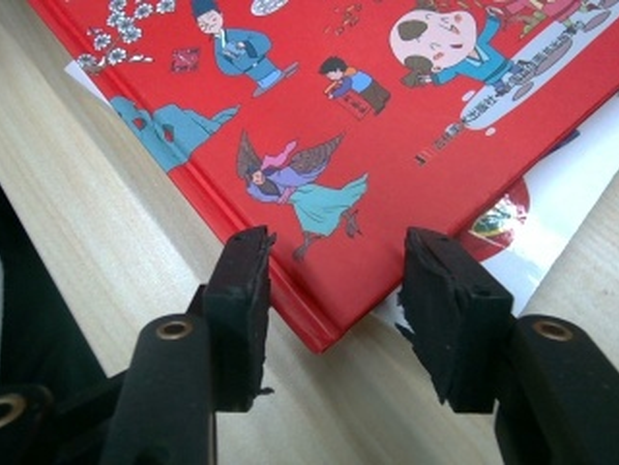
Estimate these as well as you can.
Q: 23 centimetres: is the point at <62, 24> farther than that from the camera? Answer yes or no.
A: No.
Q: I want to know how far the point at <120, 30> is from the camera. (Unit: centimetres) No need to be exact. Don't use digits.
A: Sixteen centimetres.
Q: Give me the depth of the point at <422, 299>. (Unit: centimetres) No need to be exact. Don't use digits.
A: Eight centimetres.
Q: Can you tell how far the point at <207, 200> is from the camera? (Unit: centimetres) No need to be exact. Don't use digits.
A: Twelve centimetres.
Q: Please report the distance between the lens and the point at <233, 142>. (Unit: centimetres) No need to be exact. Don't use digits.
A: Thirteen centimetres.
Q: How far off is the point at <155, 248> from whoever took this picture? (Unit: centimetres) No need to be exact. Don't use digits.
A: Fifteen centimetres.
